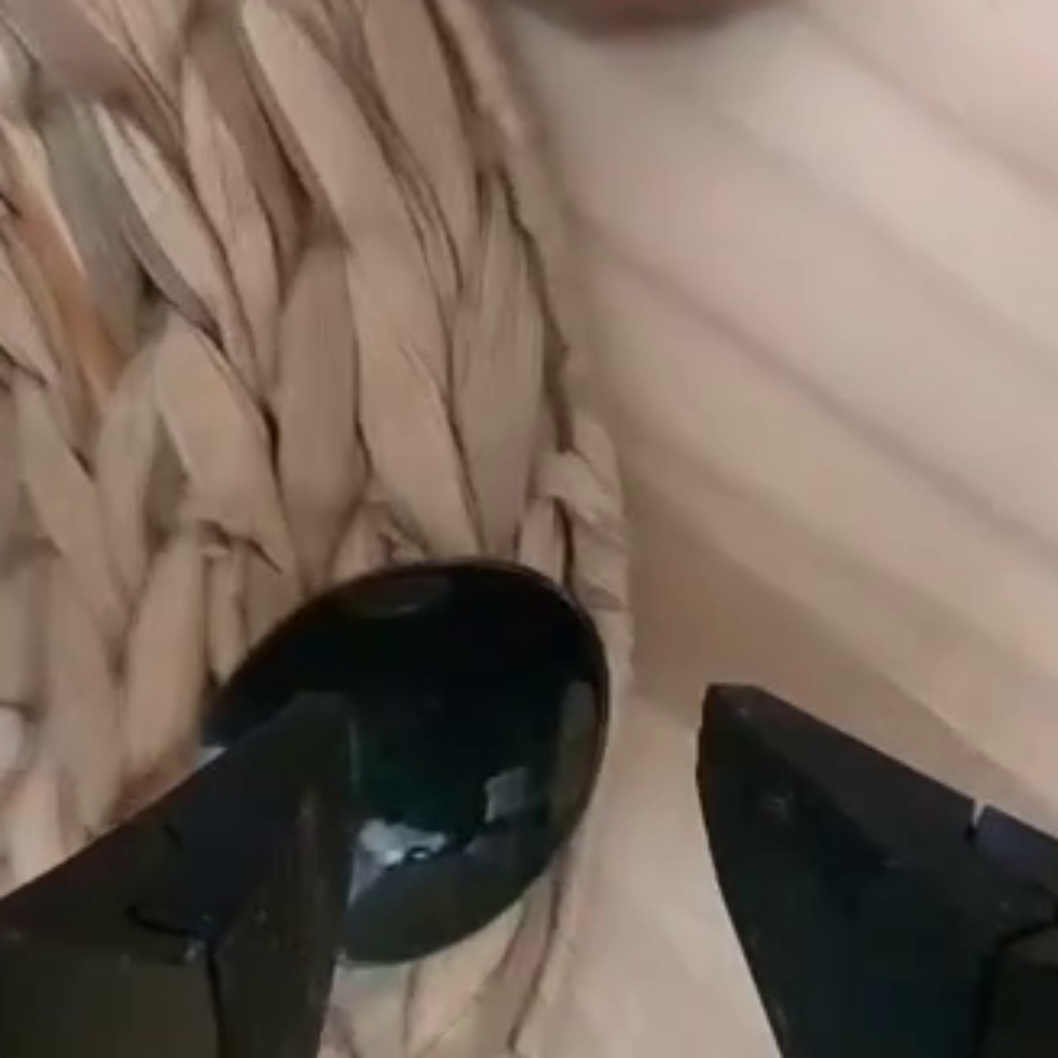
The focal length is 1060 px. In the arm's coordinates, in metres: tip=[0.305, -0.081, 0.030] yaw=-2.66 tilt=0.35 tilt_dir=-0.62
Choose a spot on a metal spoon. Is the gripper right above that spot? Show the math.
Metal spoon: pixel (425, 755)
Where the gripper would land: (553, 676)
Offset right in the picture: about -0.015 m
Offset up in the picture: about -0.010 m
Picture right, in the arm's axes = (cos(yaw), sin(yaw)) = (cos(-2.66), sin(-2.66)) = (-0.886, -0.463)
Picture up, in the arm's axes = (-sin(yaw), cos(yaw)) = (0.463, -0.886)
Move = offset right * picture right + offset up * picture up = -0.015 * (-0.886, -0.463) + (-0.010) * (0.463, -0.886) = (0.009, 0.016) m
Target = tip + move = (0.305, -0.081) + (0.009, 0.016) = (0.314, -0.065) m
Distance to move = sqrt(0.009^2 + 0.016^2) = 0.018 m
Lined up (within 0.02 m)? 0.018 < 0.02, so yes
